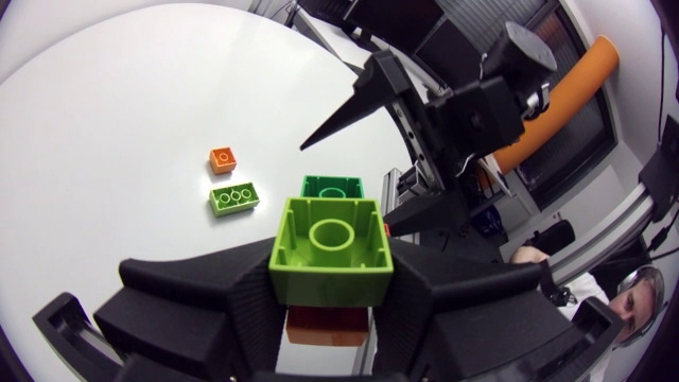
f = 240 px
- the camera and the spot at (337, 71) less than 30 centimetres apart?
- No.
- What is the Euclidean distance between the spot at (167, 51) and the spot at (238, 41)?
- 22.6 centimetres.
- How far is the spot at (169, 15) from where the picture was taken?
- 47.9 centimetres.
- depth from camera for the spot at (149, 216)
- 23.3 centimetres.
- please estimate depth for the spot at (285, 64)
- 63.1 centimetres.
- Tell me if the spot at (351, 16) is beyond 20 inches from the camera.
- Yes.
